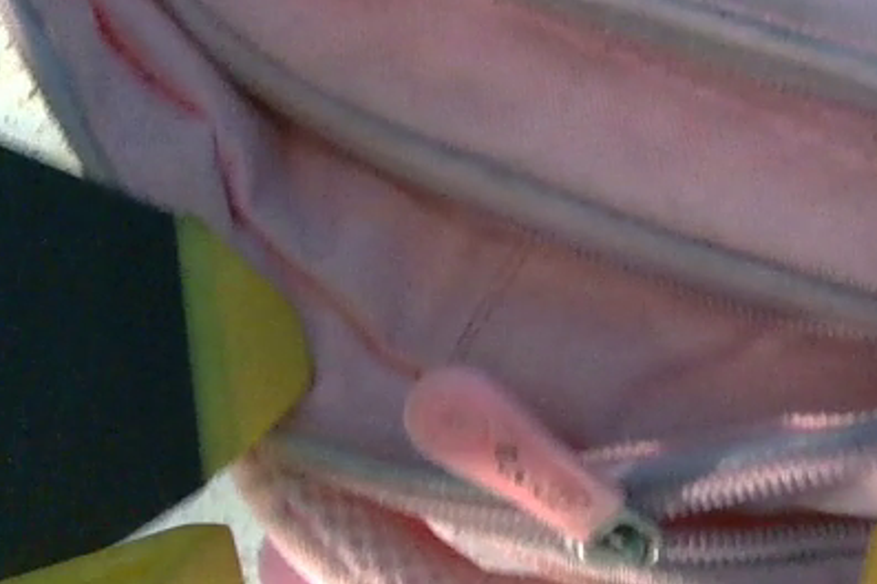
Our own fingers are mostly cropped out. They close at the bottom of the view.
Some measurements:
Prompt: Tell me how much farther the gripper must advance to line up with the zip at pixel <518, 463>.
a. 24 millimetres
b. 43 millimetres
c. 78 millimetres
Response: a

